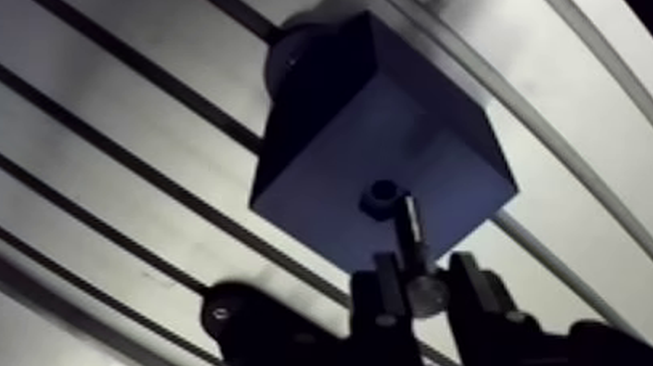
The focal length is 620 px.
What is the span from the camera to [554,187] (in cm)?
30.9

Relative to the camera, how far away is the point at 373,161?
0.221 m

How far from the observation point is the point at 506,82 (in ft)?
0.932

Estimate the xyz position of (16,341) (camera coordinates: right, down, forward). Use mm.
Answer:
(-209, 105, 369)

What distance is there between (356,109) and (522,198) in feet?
0.462

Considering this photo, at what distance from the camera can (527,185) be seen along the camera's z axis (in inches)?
12.13

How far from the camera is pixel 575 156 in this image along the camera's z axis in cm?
30.6

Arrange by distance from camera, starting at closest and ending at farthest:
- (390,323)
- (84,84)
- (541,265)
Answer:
(390,323) → (84,84) → (541,265)

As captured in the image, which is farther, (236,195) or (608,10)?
(236,195)

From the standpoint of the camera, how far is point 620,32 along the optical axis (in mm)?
261

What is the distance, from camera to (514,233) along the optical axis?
0.334 metres

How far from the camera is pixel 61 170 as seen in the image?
31.0 cm

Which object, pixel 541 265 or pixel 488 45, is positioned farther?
pixel 541 265

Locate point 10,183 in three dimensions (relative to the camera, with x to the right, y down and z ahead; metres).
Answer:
(-0.178, -0.001, 0.315)

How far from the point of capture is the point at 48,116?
0.957ft

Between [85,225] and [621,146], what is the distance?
11.61 inches

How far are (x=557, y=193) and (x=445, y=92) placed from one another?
10.4 cm

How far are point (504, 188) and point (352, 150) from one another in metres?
0.060

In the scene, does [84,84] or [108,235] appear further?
[108,235]

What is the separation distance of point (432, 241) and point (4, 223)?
251 millimetres

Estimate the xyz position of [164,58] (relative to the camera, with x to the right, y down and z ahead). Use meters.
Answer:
(-0.075, -0.058, 0.275)

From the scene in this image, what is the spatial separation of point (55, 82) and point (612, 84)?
27.3 cm

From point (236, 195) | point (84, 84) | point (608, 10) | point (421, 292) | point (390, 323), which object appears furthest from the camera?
point (236, 195)
